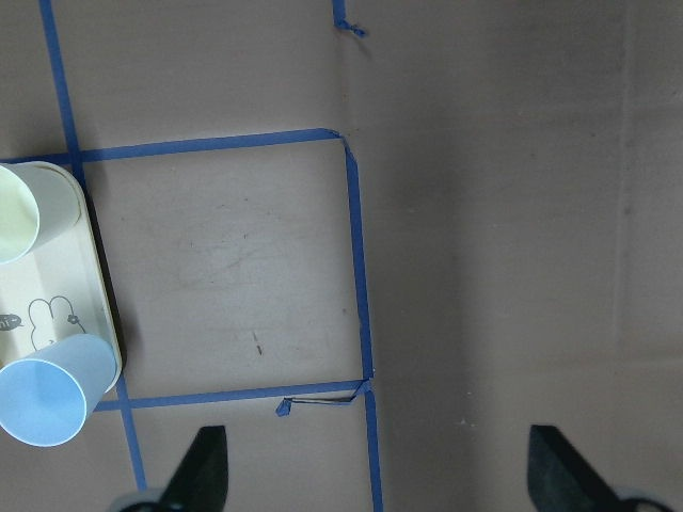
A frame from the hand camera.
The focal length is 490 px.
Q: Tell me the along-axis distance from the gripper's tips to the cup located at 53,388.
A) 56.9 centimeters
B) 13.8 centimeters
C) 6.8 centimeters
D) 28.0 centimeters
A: D
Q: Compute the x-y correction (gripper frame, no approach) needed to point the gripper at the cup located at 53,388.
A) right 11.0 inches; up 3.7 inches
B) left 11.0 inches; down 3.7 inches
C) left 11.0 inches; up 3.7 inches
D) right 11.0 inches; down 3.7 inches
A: B
